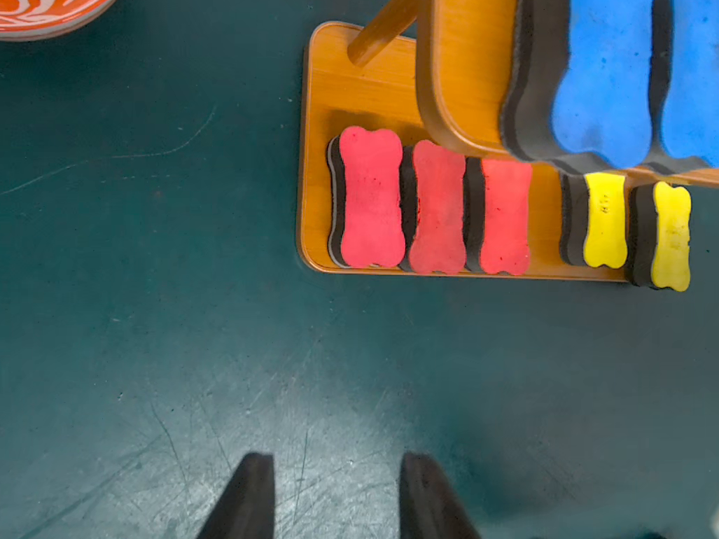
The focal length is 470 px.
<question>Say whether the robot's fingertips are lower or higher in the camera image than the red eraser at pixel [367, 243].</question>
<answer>In the camera image, the robot's fingertips appear lower than the red eraser at pixel [367, 243].</answer>
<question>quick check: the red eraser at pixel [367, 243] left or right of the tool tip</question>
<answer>Hmm, right.</answer>
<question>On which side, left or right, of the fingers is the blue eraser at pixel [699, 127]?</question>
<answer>From what I can see, right.</answer>
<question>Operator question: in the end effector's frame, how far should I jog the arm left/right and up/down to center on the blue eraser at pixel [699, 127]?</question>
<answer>Move the gripper 110 mm right and 46 mm up.</answer>
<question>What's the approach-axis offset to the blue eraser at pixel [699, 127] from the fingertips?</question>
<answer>Approximately 77 mm.</answer>
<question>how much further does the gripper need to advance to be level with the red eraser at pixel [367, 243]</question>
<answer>153 mm ahead.</answer>
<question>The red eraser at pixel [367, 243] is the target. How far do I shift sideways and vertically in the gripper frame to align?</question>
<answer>The sideways and vertical offset from the gripper's axis to the red eraser at pixel [367, 243] is 15 mm right and 35 mm down.</answer>
